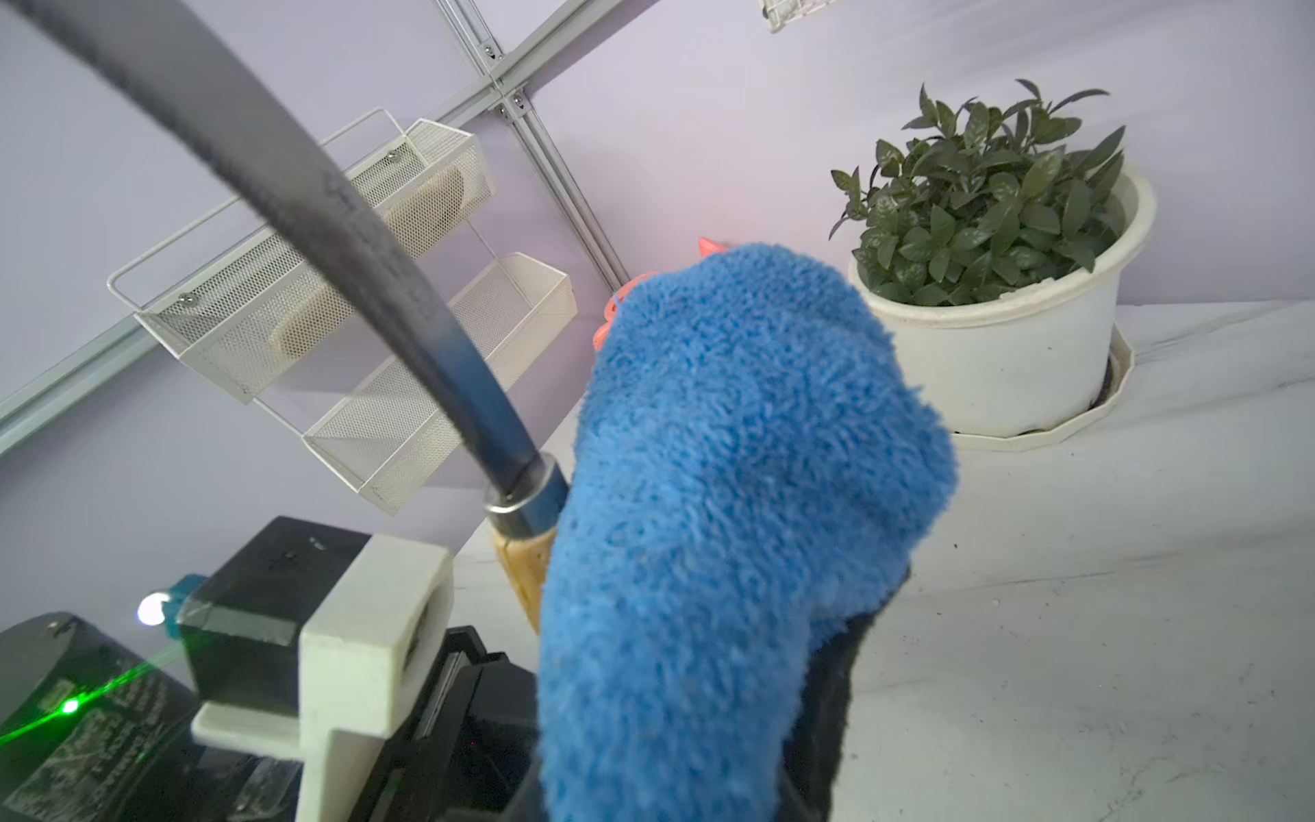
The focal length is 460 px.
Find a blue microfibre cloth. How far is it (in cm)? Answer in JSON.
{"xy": [764, 460], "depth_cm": 6.0}
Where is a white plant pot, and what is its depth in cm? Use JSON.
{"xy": [1007, 361], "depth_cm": 29.8}
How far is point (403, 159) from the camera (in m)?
0.56
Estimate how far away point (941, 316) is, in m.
0.28
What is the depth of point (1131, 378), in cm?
34.2
